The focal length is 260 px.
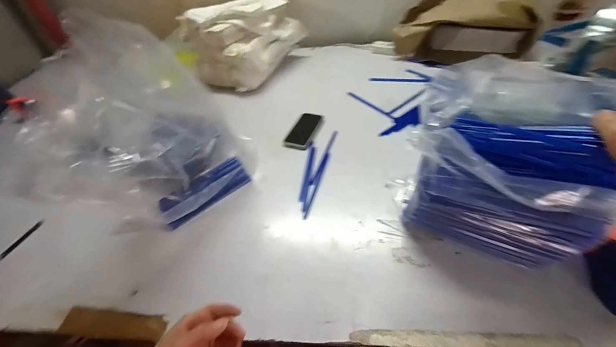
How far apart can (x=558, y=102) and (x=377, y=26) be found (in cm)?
120.8

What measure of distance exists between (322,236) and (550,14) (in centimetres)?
140.7

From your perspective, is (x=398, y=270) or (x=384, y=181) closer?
(x=398, y=270)

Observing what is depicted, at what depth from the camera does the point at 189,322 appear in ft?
1.08

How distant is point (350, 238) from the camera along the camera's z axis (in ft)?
1.74

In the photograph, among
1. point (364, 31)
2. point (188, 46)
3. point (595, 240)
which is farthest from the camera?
point (364, 31)

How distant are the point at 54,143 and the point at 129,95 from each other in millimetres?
353

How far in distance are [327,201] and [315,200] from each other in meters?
0.03

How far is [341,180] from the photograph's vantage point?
2.091 ft

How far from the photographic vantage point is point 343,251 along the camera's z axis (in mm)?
511

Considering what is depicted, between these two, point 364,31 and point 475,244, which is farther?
point 364,31

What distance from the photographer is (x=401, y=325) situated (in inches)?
16.52

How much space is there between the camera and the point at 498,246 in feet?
1.52

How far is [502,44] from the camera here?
1.01 m

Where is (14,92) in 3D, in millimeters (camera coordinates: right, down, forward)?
(-1473, -408, 1305)

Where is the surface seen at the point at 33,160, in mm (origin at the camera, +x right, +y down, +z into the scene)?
(-856, -40, 811)

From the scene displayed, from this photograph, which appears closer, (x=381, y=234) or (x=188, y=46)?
(x=381, y=234)

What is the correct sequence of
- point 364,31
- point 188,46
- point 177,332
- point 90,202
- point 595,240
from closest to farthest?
1. point 177,332
2. point 595,240
3. point 90,202
4. point 188,46
5. point 364,31

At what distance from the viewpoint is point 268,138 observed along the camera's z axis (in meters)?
0.75

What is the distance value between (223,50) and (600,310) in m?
1.12

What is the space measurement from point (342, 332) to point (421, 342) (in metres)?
0.12

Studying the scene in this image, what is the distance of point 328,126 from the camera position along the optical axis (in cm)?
79.6

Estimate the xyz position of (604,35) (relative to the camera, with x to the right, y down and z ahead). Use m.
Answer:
(0.781, -0.362, 0.683)
